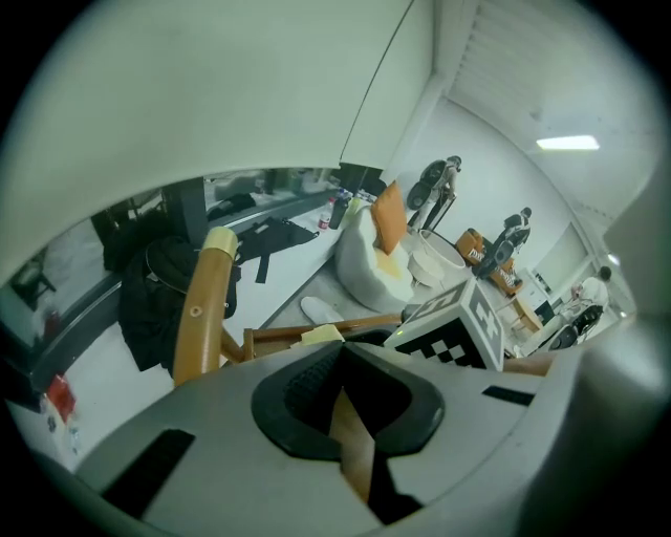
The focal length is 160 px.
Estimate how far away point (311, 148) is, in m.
0.603
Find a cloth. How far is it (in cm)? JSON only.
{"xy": [324, 336], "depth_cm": 21.1}
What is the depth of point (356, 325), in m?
0.256
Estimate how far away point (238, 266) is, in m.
0.573
